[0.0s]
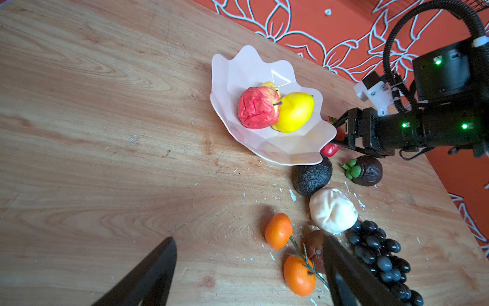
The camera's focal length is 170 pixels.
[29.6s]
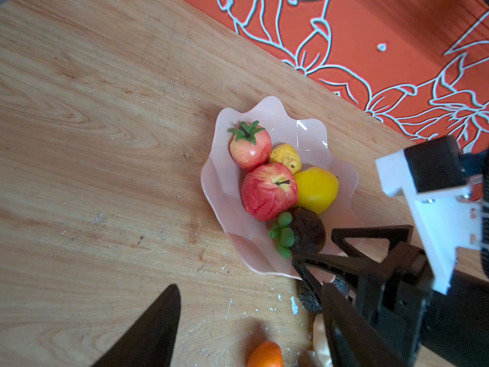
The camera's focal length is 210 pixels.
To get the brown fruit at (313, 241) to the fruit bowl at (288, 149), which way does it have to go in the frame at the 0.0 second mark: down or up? up
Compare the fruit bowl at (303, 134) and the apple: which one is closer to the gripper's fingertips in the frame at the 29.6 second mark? the apple
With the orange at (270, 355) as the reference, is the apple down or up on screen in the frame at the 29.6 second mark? up
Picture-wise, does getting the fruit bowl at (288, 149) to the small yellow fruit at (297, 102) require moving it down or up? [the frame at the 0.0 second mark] up
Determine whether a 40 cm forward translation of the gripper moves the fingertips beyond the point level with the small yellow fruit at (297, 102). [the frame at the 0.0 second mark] yes
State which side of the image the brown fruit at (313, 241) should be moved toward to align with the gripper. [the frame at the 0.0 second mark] left
